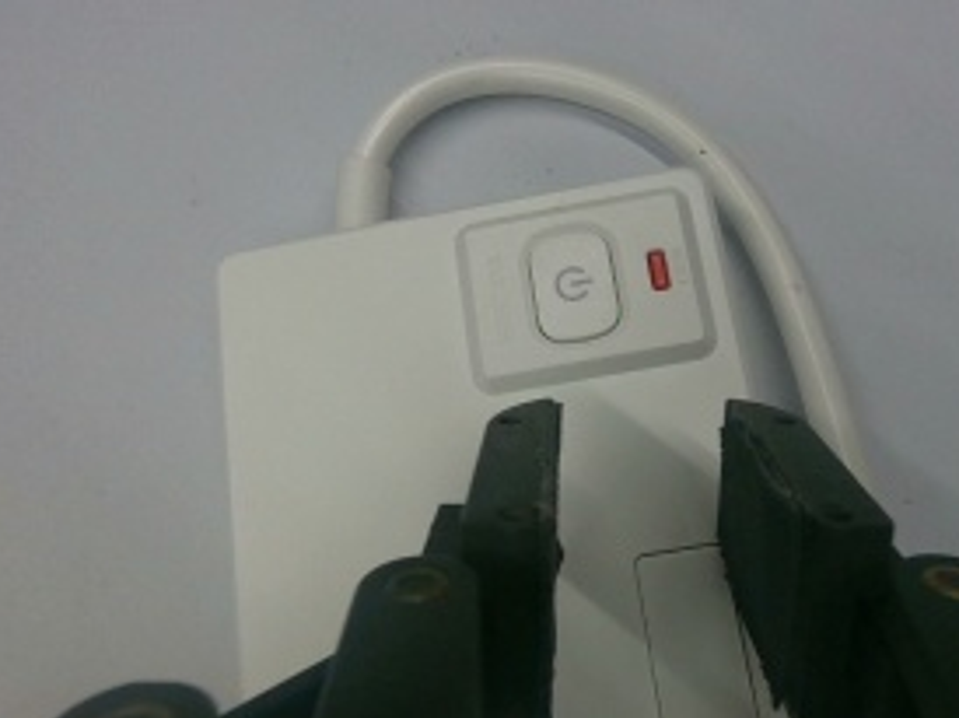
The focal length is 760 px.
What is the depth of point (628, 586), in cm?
11.3
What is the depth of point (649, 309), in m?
0.118
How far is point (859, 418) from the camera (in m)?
0.138
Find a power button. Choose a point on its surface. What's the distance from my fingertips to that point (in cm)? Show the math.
Where the fingertips would meet: pixel (633, 464), depth ≈ 11.2 cm
Power button: pixel (568, 285), depth ≈ 12.0 cm
Ahead = object depth - fingertip depth = 12.0 - 11.2 = 0.8 cm
Right of the fingertips ≈ -0.9 cm
Down from the fingertips ≈ -2.8 cm
Total distance = √(ahead² + right² + down²) = √(0.8² + (-0.9)² + (-2.8)²) = 3.0 cm
